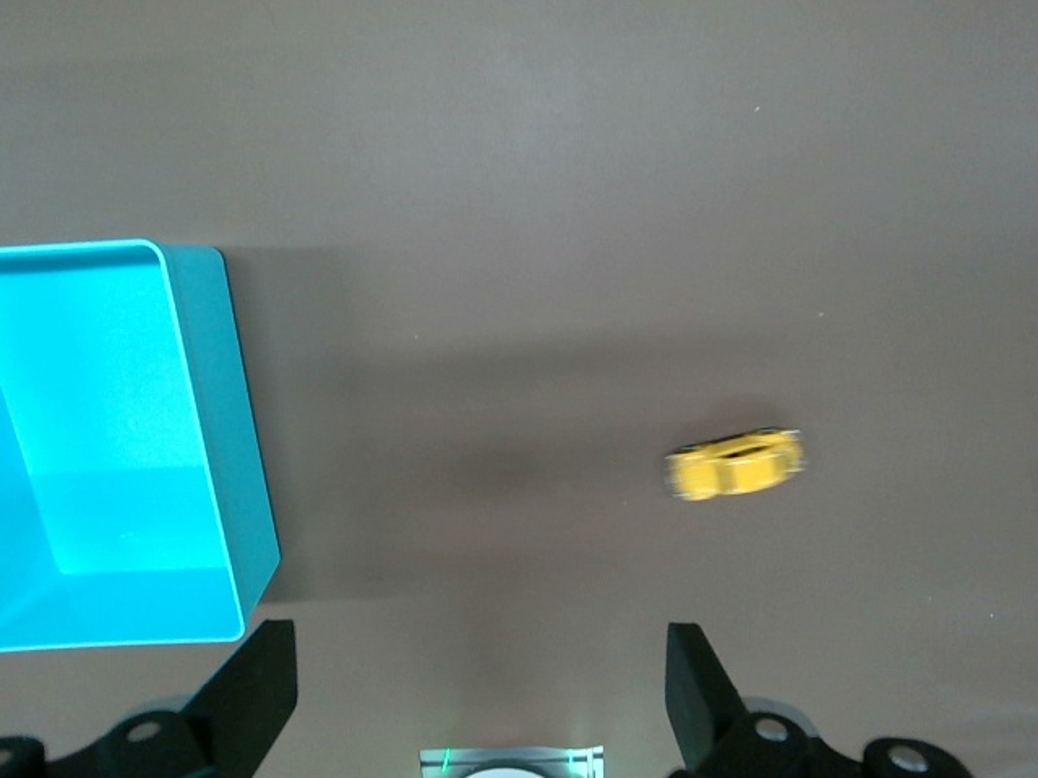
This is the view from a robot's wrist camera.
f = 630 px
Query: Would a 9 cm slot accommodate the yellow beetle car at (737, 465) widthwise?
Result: yes
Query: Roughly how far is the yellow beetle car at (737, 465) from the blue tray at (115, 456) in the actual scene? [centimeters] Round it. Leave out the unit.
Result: 56
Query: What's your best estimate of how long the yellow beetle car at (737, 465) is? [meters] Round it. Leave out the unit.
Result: 0.12
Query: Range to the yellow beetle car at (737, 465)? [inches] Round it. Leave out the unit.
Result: 21
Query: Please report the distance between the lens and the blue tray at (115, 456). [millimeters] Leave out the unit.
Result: 575
